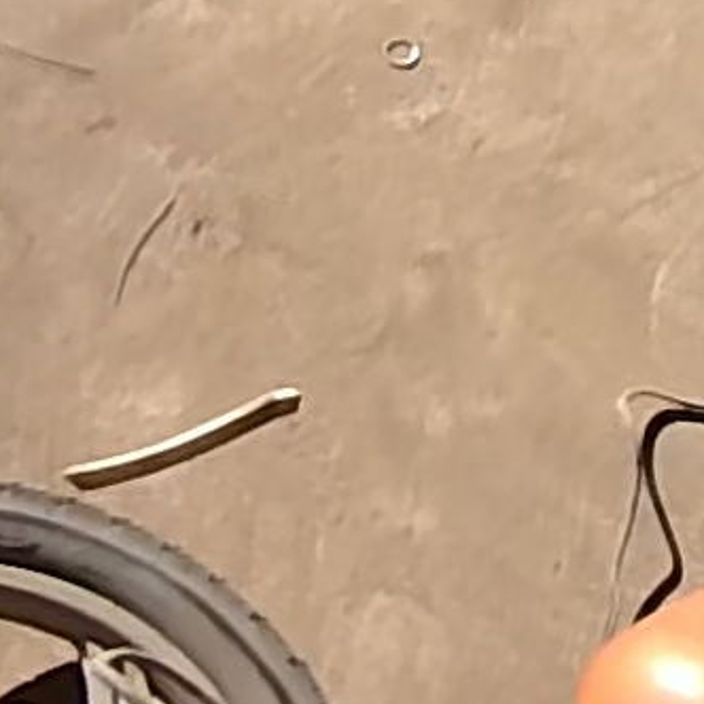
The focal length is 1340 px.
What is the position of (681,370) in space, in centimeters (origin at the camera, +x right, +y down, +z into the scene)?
(22.3, 1.3, 89.2)

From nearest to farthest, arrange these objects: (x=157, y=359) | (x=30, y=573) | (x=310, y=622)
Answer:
1. (x=30, y=573)
2. (x=310, y=622)
3. (x=157, y=359)

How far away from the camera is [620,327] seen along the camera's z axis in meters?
0.904

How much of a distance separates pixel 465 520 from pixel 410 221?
0.742 ft

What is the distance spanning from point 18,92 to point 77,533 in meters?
0.391

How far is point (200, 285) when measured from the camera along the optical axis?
0.920m

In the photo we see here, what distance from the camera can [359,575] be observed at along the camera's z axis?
827mm

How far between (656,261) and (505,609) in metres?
0.271

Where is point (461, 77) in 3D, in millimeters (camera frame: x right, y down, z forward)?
(83, -209, 1001)

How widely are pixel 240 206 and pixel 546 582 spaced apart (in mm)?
335

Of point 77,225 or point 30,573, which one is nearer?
point 30,573

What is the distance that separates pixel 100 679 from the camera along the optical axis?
2.359 feet

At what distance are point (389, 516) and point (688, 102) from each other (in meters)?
0.405

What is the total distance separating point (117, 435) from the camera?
87.1cm

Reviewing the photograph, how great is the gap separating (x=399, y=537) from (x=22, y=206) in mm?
350

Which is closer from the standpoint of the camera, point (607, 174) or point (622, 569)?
point (622, 569)

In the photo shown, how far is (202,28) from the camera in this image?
101.6cm

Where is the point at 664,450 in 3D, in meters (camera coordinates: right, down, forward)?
(0.204, 0.065, 0.862)

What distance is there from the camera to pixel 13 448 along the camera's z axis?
860mm

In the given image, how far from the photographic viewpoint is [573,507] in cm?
85.2

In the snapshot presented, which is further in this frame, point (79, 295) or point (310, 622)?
point (79, 295)

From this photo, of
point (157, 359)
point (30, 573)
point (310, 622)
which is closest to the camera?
point (30, 573)

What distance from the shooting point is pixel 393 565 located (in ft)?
2.729
